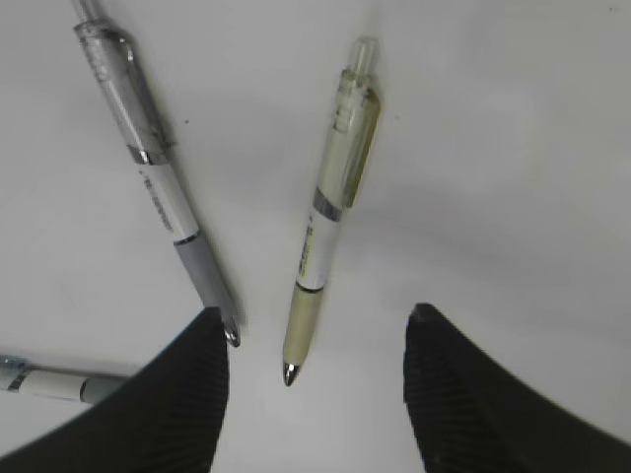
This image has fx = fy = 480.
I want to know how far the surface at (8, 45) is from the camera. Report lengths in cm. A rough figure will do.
18 centimeters
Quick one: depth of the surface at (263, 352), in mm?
221 millimeters
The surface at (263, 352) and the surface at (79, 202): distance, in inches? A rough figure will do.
4 inches
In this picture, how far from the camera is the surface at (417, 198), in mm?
181 millimeters
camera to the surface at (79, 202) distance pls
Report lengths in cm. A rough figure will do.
20 centimeters
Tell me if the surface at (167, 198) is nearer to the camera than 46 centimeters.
yes
